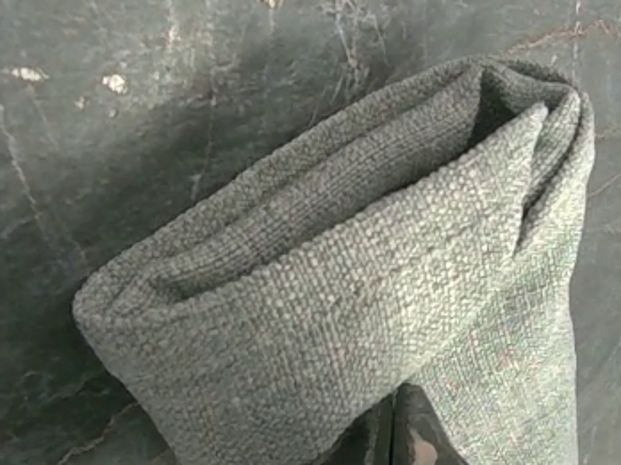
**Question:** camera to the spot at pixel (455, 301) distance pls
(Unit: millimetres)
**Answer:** 123 mm

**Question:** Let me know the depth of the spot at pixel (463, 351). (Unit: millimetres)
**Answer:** 139 mm

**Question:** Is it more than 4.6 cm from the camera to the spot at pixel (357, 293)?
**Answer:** Yes

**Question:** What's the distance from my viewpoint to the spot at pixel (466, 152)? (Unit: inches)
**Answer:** 4.6 in

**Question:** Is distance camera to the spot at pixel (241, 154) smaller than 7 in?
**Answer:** Yes

